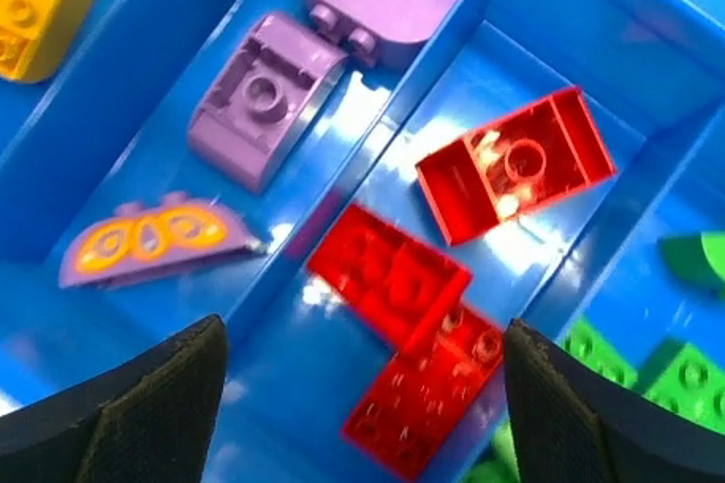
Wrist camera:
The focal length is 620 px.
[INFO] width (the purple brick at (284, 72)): 3.5 centimetres.
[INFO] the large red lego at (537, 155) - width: 3.0 centimetres.
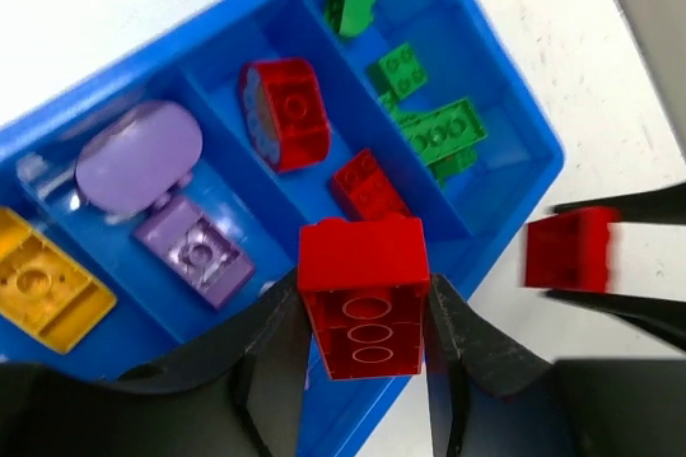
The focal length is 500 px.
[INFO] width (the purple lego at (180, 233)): 3.1 centimetres.
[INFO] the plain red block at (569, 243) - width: 3.4 centimetres.
